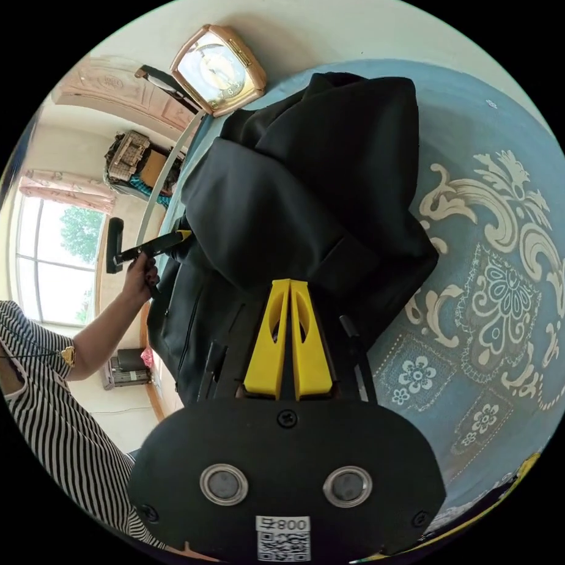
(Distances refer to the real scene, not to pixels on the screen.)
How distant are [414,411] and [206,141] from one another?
3.325ft

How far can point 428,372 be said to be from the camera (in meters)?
0.12

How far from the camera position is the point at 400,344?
14.8 centimetres

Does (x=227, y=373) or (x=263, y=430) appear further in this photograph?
(x=227, y=373)

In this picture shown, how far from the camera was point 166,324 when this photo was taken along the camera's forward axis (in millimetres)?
489

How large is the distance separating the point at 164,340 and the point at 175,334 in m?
0.09

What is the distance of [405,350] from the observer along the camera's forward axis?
0.14 m

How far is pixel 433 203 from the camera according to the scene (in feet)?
0.44

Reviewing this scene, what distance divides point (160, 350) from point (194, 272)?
330mm

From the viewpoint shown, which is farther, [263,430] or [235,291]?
[235,291]

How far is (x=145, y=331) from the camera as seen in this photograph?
2.96 metres

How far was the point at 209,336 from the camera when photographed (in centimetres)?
33.2

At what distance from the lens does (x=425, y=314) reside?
0.447 ft

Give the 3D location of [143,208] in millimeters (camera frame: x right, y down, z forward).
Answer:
(-2259, -1201, 2100)

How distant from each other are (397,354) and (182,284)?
0.50 metres

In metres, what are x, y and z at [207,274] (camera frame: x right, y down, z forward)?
(-0.161, -0.017, 0.350)

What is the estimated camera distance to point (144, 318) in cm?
288.2

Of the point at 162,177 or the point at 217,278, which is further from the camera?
the point at 162,177

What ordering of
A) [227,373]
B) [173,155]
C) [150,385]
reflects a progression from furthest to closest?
[150,385]
[173,155]
[227,373]

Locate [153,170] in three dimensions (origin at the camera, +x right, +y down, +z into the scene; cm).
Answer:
(-161.5, -138.6, 150.4)

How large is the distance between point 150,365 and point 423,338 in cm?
412.1

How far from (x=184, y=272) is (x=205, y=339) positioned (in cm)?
21.4

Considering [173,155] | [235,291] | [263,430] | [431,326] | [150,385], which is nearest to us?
[263,430]
